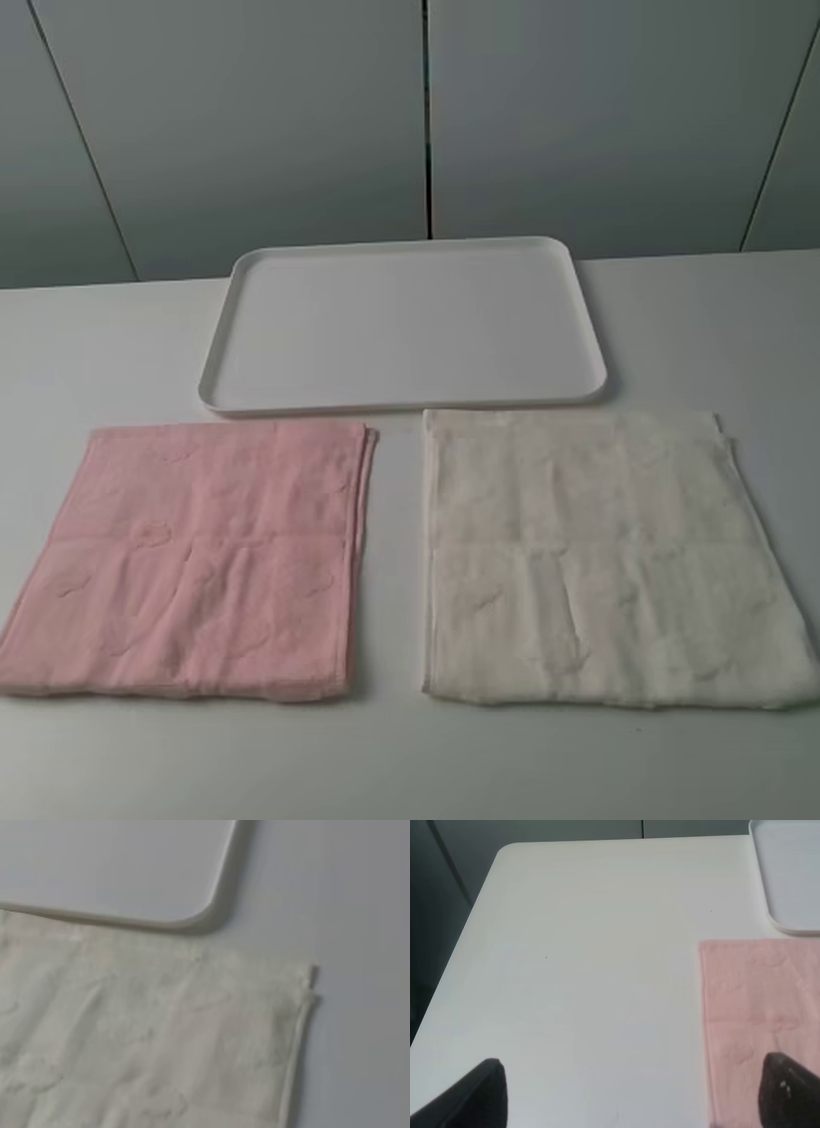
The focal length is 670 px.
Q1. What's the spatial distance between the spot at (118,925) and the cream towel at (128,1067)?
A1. Estimated: 5.5 inches.

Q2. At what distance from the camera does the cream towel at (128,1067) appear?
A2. 17.4 inches from the camera.

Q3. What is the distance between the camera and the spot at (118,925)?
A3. I'd say 21.1 inches.

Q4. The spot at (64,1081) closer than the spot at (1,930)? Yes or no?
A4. Yes.

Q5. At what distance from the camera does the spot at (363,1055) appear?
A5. It's about 17.4 inches away.

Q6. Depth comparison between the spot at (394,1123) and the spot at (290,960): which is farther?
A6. That's the spot at (290,960).

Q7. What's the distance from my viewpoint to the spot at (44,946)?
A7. Maybe 20.4 inches.

